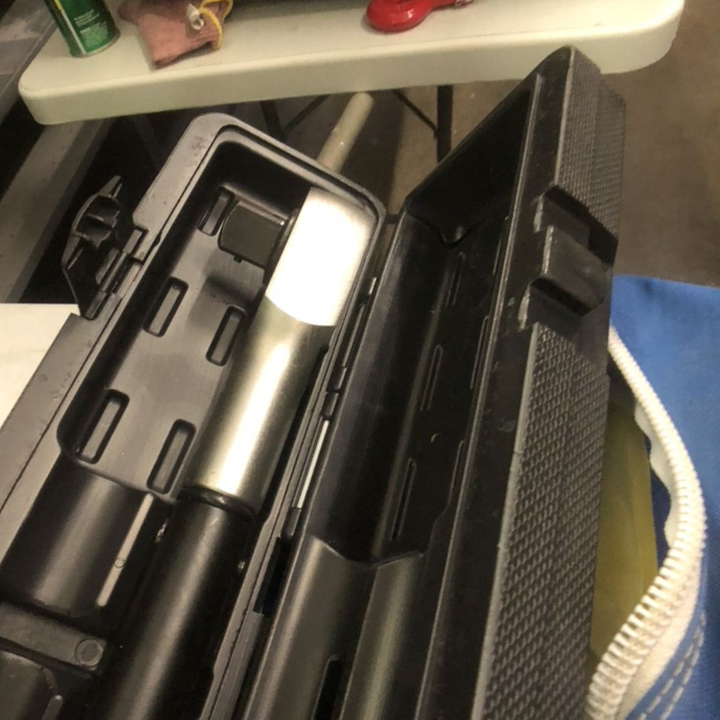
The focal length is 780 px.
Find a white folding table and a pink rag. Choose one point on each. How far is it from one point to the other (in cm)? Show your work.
White folding table: pixel (366, 53), depth ≈ 79.0 cm
Pink rag: pixel (177, 23), depth ≈ 83.1 cm
Offset across the image ≈ 20.6 cm
Depth offset = 83.1 - 79.0 = 4.1 cm
Total distance = √(offset across the image² + depth offset²) = √(20.6² + 4.1²) = 21.0 cm
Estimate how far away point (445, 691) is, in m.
0.403
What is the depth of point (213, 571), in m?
0.557
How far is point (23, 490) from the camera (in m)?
0.527
